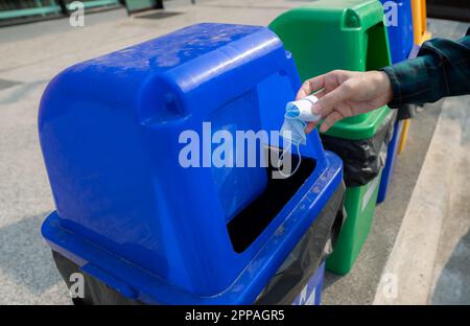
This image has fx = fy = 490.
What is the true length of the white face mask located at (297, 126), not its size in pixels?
Approximately 159 mm
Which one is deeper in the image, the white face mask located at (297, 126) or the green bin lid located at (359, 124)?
The green bin lid
